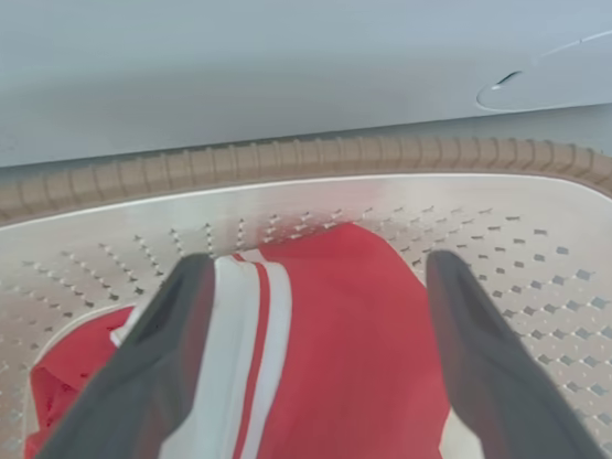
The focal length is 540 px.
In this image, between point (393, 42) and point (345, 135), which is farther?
point (345, 135)

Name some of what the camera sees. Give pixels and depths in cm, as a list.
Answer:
- basket (290, 159): 18.6 cm
- red clothes (346, 428): 18.8 cm

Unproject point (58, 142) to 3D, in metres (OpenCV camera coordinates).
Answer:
(-0.123, -0.043, 0.277)

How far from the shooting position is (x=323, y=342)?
196mm

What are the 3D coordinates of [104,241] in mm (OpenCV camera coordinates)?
(-75, 5, 207)

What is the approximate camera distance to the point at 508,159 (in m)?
0.194

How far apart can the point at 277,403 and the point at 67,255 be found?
0.311 ft

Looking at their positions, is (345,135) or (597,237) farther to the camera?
(345,135)

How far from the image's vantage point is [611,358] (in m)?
0.253

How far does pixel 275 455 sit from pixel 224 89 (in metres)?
0.144

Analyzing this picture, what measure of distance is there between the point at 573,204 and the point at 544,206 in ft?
0.038

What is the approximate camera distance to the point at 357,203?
0.705ft

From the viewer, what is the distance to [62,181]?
17.8cm

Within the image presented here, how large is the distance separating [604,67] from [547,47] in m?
0.052

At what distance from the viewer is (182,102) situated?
0.783 feet

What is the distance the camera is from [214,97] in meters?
0.237

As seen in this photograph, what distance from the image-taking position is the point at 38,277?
0.674ft
